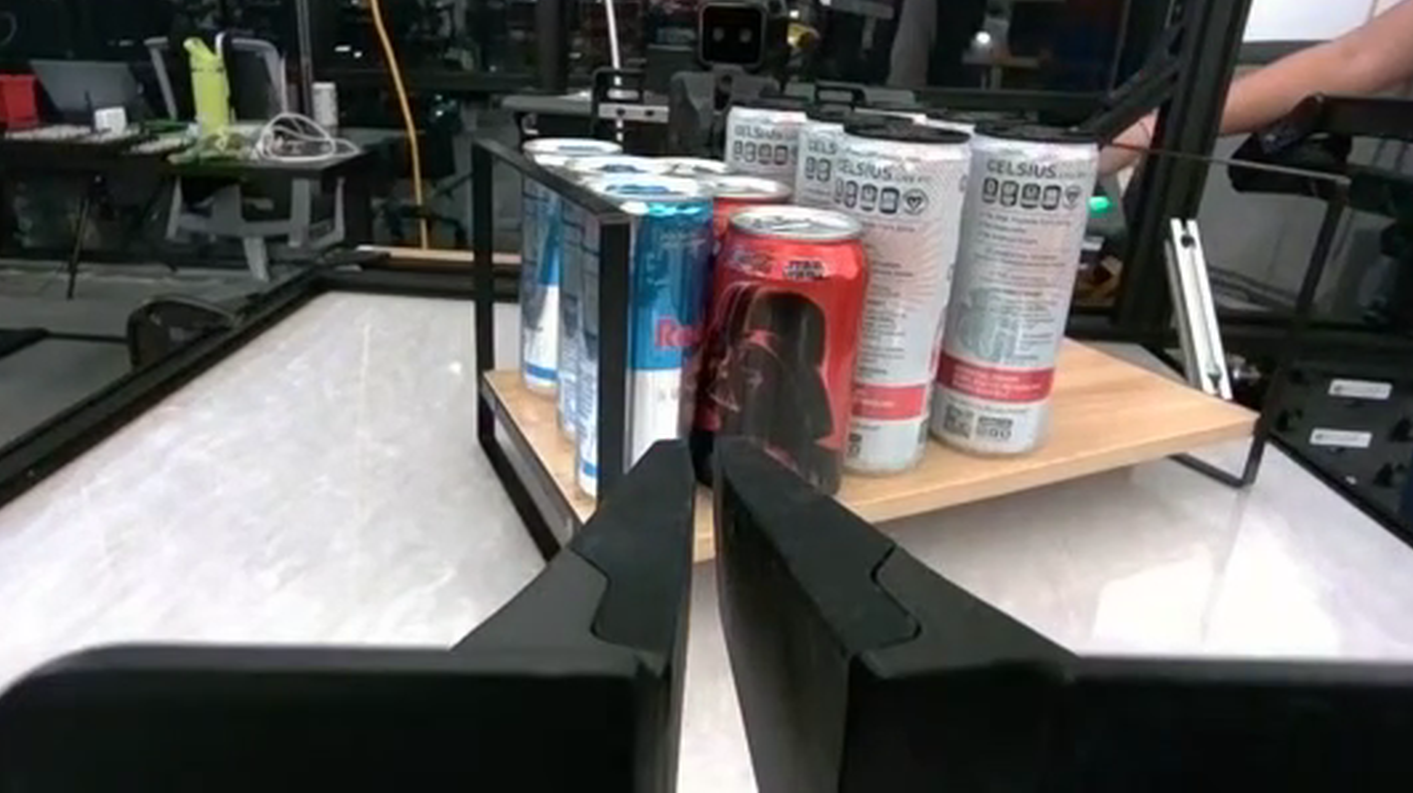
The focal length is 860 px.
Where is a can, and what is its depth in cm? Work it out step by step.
Position in the image: (1036, 163)
Opposite edges: (989, 454), (1039, 125)
Size in pixels = sqrt((1039 - 989)^2 + (454 - 125)^2) = 333 px
Physical size ≈ 15.8 cm
Depth = focal length * physical size / size in pixels = 860 * 15.8 / 333 = 40.8 cm
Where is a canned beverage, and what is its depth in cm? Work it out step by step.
Position in the image: (900, 190)
Opposite edges: (902, 123), (902, 469)
Size in pixels = 469 - 123 = 346 px
Physical size ≈ 15.6 cm
Depth = focal length * physical size / size in pixels = 860 * 15.6 / 346 = 38.8 cm
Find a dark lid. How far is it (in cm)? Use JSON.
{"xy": [892, 129], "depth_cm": 37.2}
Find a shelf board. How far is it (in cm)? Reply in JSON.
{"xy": [1129, 419], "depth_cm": 47.0}
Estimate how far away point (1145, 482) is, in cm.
49.5
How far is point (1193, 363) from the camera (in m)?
0.652
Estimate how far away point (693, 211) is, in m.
0.325
